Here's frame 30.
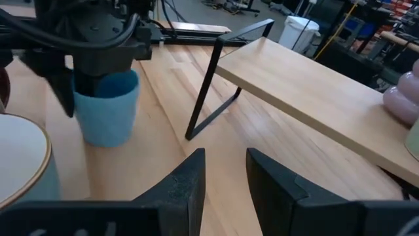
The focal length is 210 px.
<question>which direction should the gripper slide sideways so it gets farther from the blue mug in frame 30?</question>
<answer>right</answer>
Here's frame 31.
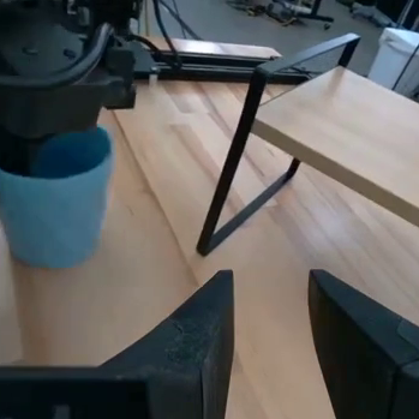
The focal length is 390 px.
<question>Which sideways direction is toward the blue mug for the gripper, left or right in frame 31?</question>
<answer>left</answer>
